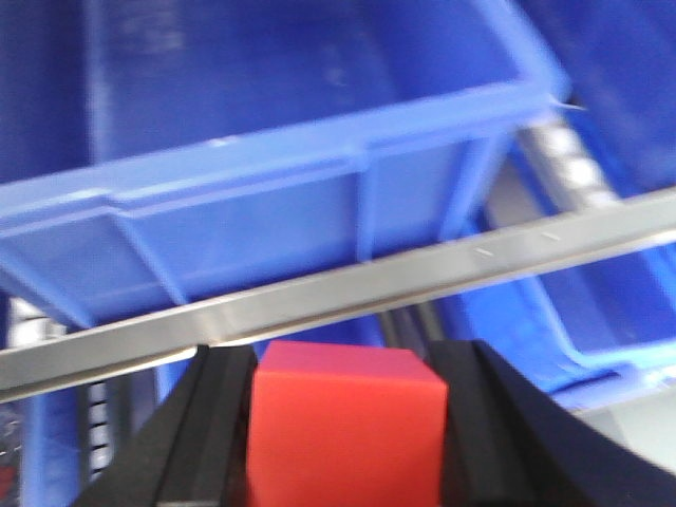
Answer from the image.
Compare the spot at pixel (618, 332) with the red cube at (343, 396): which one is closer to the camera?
the red cube at (343, 396)
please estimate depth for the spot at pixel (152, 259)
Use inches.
~12.4in
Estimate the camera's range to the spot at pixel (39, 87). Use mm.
~480mm
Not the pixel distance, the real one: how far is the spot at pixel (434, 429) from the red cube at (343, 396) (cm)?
~1.6cm
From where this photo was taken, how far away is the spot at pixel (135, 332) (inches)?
~15.1in
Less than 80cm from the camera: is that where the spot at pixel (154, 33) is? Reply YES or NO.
YES
